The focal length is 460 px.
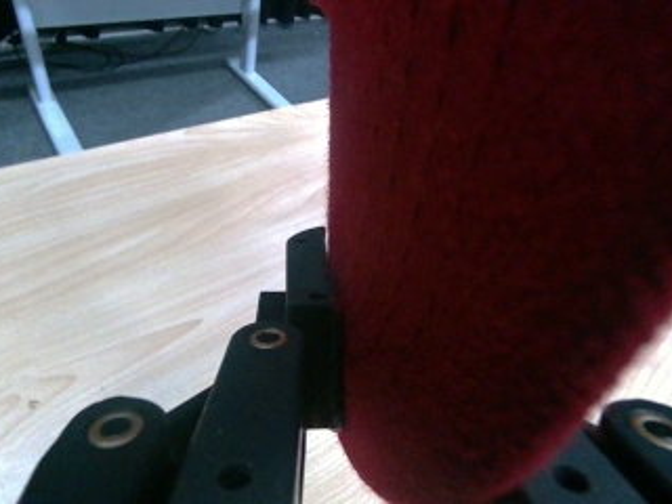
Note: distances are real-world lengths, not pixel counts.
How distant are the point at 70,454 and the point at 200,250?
25.7 centimetres

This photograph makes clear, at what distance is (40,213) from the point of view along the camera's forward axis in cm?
29.4

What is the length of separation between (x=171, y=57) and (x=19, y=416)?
1.934m

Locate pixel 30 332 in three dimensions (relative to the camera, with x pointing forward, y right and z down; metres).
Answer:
(0.233, -0.166, 0.044)

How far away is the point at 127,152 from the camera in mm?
360

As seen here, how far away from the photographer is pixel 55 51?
1669mm

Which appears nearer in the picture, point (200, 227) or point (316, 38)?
point (200, 227)

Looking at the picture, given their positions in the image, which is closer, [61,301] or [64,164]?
[61,301]

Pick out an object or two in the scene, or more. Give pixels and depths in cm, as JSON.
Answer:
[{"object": "fuzzy red fabric", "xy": [523, 240], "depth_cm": 4.8}]

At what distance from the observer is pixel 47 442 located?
199 millimetres

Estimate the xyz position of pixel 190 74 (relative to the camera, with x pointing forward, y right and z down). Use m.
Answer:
(1.762, -0.581, -0.705)

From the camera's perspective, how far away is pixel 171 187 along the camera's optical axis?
34.0 centimetres

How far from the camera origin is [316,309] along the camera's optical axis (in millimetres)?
87

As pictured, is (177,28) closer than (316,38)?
Yes

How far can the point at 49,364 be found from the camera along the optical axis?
224 millimetres

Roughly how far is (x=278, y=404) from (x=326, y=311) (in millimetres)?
29

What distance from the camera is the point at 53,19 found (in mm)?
1294

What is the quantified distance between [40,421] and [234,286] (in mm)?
125
